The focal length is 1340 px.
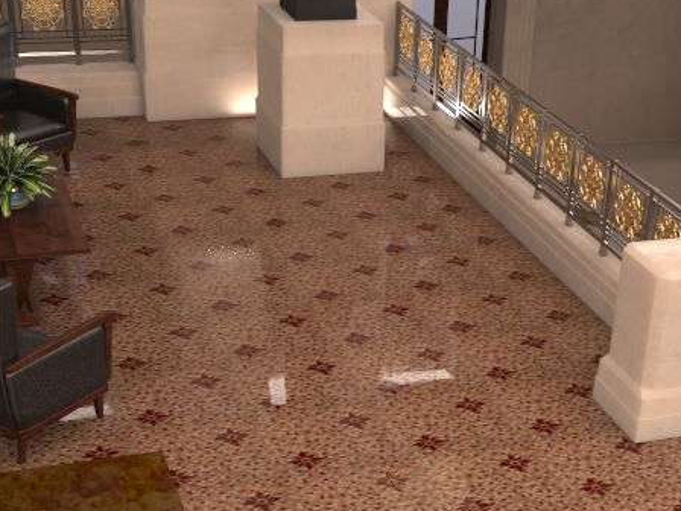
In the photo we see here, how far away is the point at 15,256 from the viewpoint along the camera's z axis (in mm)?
6651

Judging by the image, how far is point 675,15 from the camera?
19.3 m

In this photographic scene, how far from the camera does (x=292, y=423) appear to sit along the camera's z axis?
6.06 m

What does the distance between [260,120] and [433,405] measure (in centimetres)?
370

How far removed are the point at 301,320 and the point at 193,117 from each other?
342 centimetres

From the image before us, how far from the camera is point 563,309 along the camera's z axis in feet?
23.8

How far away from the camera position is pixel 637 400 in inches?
233

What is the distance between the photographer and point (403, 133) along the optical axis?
9982 millimetres

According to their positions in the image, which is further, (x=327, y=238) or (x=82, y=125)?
(x=82, y=125)

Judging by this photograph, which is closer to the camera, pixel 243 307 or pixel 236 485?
pixel 236 485

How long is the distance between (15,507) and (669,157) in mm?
15227

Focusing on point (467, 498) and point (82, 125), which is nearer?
point (467, 498)

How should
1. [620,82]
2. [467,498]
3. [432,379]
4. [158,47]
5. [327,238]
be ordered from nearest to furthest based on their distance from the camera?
[467,498] → [432,379] → [327,238] → [158,47] → [620,82]

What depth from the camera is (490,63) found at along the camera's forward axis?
60.8 ft

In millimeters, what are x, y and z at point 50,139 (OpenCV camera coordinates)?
(-1792, -696, 8792)

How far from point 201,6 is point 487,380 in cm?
441

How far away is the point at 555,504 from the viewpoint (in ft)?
17.9

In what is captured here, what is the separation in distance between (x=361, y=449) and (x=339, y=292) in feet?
5.44

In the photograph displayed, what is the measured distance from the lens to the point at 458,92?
916 centimetres

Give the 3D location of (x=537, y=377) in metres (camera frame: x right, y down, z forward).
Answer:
(0.96, 0.59, 6.52)

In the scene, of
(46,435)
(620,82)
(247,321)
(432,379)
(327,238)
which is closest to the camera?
(46,435)

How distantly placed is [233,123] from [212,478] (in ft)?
15.7

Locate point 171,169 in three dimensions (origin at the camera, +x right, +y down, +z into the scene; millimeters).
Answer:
(-1097, -539, 9113)
